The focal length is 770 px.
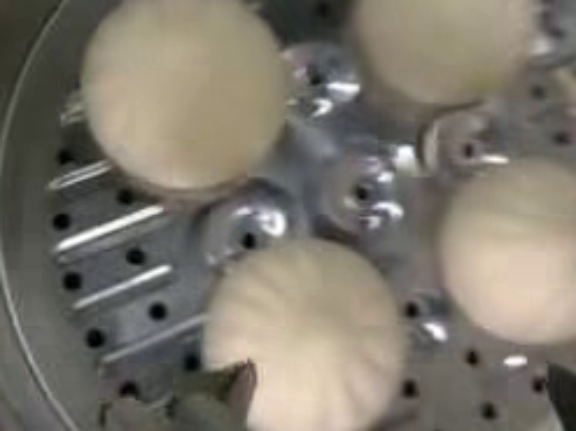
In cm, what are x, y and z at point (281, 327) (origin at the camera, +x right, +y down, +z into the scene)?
(-0.2, 3.8, 26.4)

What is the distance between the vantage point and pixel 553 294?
0.275m

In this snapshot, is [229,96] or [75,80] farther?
[75,80]

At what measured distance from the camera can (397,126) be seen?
0.318 m

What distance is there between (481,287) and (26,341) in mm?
171

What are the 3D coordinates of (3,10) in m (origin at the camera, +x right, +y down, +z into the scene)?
(-0.094, -0.069, 0.264)

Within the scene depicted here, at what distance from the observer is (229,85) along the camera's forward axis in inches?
10.77

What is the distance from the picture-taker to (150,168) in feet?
0.925

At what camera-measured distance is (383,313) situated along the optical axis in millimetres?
272

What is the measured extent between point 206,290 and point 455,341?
4.08 inches

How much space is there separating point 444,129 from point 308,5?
0.259 ft

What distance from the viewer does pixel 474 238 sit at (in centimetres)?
29.2

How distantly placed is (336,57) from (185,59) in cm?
7.9

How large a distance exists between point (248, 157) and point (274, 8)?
0.259 ft

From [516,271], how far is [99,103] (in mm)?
165

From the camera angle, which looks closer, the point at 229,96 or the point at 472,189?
the point at 229,96

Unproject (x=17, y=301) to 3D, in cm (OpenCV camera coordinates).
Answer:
(-9.8, 3.2, 29.3)

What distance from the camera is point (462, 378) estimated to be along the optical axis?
309mm

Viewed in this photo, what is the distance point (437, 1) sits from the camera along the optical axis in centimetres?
29.1

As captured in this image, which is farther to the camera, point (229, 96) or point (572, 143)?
point (572, 143)

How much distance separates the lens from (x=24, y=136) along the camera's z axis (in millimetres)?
300
